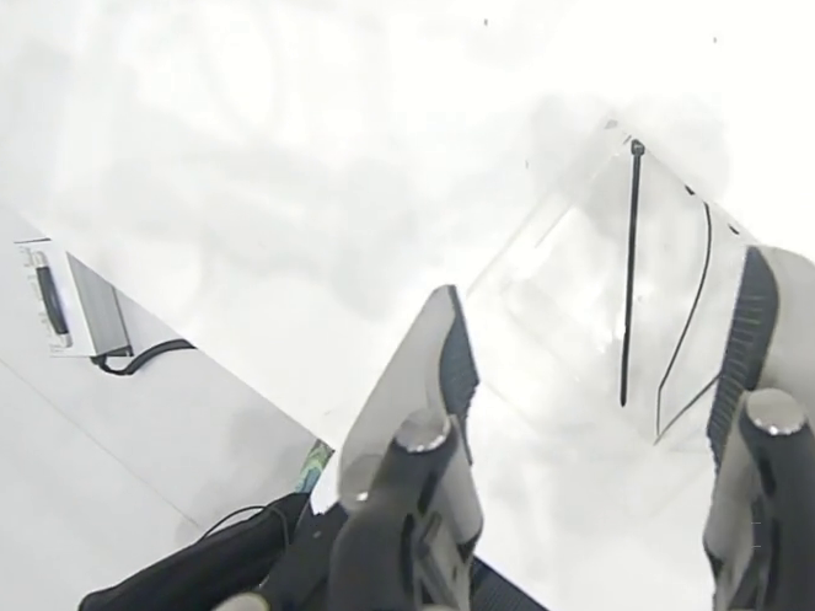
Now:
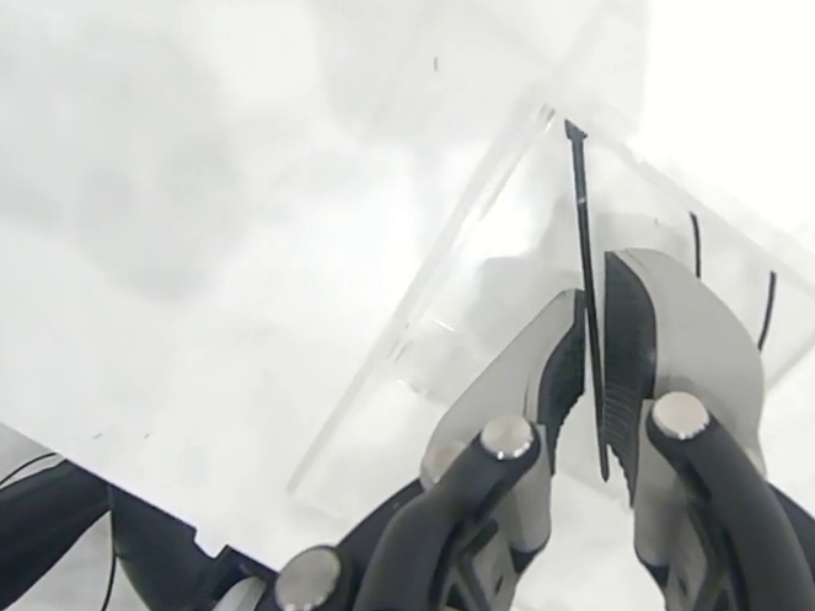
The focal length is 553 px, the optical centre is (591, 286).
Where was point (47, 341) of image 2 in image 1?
[308, 348]
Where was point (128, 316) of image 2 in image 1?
[352, 330]
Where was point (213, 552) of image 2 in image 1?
hidden
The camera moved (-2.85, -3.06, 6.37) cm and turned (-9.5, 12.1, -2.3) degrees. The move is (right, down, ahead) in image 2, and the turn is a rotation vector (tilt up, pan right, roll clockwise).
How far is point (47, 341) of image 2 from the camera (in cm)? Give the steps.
Match in image 1: (308, 348)
Lens distortion: small
Corrected for the turn = (308, 348) rotated by (9.5, -12.1, 2.3) degrees = (141, 242)
Disparity in y = 242 - 341 = -99 px
Pixels from centre = 242 - 286 = -44 px
Depth = (focal length × move down - pixels from centre × move ahead) / disparity = (553 × (-3.06) - (-44) × 6.37) / (-99) = (-1692.18 - (-280.28)) / (-99) = -1411.9 / (-99) = 14.3 cm
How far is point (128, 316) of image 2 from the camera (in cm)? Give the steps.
Match in image 1: (352, 330)
Lens distortion: small
Corrected for the turn = (352, 330) rotated by (9.5, -12.1, 2.3) degrees = (196, 224)
Disparity in y = 224 - 316 = -92 px
Pixels from centre = 224 - 286 = -62 px
Depth = (focal length × move down - pixels from centre × move ahead) / disparity = (553 × (-3.06) - (-62) × 6.37) / (-92) = (-1692.18 - (-394.94)) / (-92) = -1297.24 / (-92) = 14.1 cm
